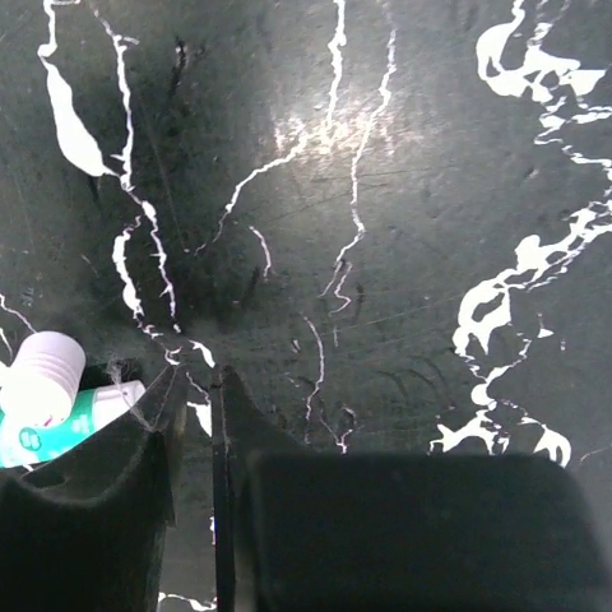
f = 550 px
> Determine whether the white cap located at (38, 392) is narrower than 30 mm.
yes
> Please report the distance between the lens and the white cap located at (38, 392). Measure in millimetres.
I'd estimate 151 mm.
